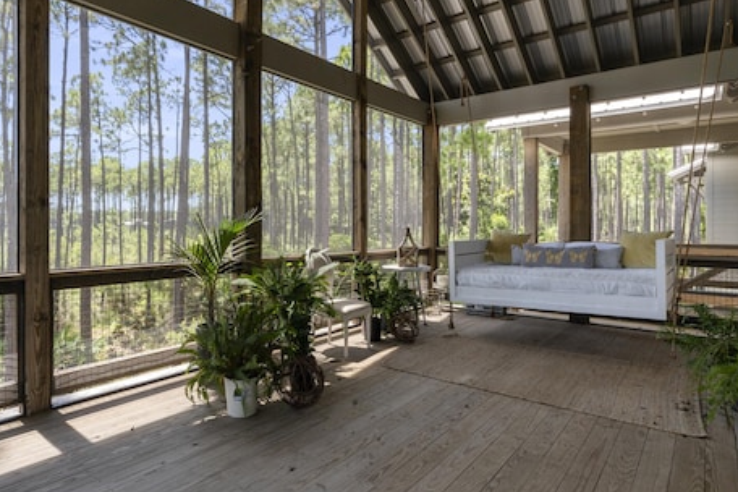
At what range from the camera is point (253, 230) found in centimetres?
447

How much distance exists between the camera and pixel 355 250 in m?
6.10

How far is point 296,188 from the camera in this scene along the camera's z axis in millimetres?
5198

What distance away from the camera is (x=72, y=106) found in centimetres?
319

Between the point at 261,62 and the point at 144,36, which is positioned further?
the point at 261,62

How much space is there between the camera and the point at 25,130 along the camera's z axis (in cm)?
286

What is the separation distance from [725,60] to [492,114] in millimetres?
2676

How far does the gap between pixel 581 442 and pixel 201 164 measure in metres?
3.56

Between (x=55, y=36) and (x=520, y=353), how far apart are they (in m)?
4.71

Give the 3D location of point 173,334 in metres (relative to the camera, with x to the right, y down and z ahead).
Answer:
(-1.67, 0.75, 3.88)

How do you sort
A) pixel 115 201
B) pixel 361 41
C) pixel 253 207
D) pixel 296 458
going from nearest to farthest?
pixel 296 458 → pixel 115 201 → pixel 253 207 → pixel 361 41

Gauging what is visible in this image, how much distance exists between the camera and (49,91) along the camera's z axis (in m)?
2.98

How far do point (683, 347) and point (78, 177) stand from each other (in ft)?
14.5

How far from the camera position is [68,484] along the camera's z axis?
217 cm

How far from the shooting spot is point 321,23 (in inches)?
223

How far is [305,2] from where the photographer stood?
5.45 metres

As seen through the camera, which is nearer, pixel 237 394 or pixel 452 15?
pixel 237 394

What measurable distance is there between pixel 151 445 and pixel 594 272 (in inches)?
154

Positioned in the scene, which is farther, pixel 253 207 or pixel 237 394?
pixel 253 207

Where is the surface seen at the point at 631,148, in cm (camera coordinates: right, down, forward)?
(520, -197, 975)

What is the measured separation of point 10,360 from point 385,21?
5986 mm

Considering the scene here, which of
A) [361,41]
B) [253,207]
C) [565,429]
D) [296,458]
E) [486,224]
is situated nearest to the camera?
[296,458]

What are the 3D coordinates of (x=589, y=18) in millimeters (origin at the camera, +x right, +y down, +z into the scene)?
(2620, -2734, 5770)
